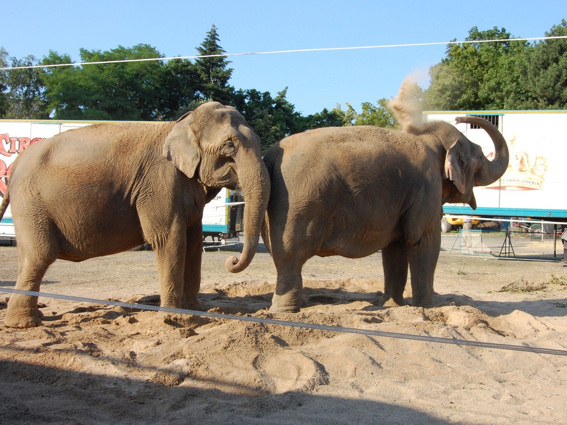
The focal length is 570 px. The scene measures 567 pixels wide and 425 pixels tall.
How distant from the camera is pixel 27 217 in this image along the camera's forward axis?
674cm

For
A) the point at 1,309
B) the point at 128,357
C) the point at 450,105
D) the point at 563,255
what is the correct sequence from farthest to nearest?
1. the point at 450,105
2. the point at 563,255
3. the point at 1,309
4. the point at 128,357

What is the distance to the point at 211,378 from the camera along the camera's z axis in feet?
16.1

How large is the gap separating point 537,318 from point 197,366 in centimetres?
523

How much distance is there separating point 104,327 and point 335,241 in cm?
301

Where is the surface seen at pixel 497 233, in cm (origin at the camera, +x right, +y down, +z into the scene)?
(966, 95, 2547)

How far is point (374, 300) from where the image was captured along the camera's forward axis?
29.6ft

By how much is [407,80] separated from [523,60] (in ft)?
113

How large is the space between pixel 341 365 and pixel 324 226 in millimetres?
2180

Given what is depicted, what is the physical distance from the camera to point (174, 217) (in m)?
6.82

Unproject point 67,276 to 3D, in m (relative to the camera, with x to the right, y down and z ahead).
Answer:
(-4.68, 1.39, 12.36)

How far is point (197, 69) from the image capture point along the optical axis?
39.7 meters

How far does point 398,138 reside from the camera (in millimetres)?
7779

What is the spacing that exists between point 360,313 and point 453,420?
3.03 metres

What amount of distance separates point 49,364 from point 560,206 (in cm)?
1619

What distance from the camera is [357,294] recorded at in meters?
9.73

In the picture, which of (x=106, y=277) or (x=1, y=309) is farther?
(x=106, y=277)

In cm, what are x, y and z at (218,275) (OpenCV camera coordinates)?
(-146, 143, 1283)

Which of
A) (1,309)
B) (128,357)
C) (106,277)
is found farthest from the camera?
(106,277)

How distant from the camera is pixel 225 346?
17.8 feet

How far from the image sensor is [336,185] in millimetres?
7054

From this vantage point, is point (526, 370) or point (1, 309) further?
point (1, 309)
